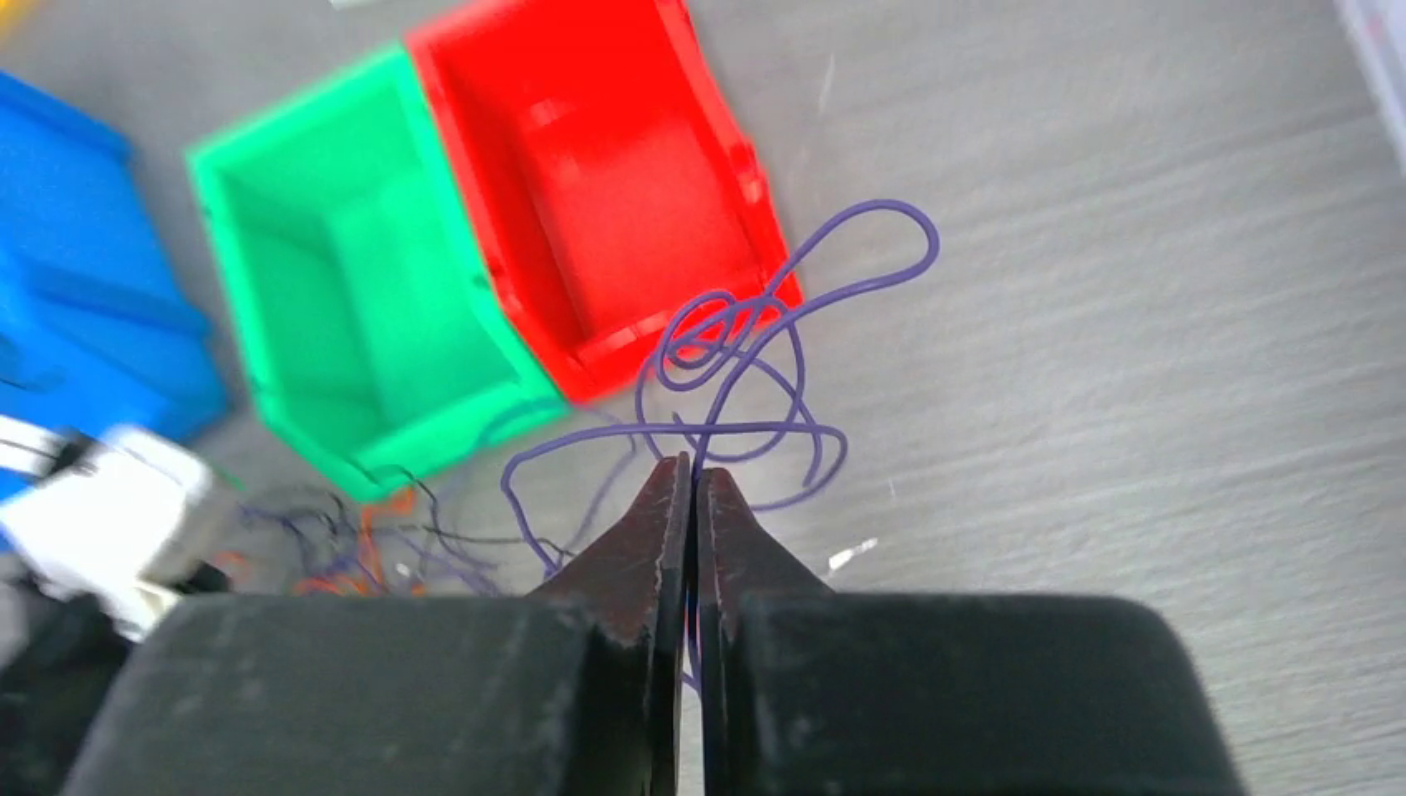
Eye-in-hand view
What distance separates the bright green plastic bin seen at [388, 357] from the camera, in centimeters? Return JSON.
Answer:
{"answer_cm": 40.1}
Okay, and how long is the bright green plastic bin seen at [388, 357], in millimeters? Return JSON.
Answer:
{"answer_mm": 189}
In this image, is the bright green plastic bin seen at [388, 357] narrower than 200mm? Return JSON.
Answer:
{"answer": true}
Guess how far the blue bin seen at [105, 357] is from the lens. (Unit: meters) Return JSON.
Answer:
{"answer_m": 0.334}
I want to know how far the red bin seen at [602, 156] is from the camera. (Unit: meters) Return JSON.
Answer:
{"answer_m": 0.393}
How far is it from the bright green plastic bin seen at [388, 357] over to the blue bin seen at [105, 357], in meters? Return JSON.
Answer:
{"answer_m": 0.124}
